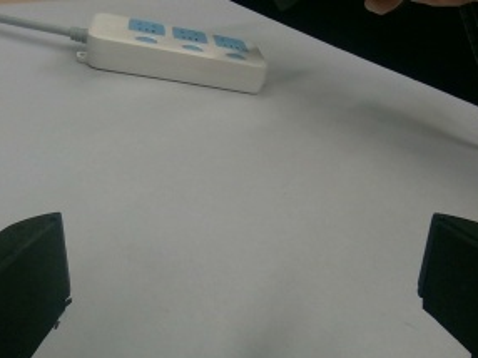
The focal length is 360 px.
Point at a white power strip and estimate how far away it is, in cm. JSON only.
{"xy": [144, 47], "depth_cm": 31.3}
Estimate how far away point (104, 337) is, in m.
0.15
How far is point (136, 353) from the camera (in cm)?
14.8
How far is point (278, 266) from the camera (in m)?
0.20
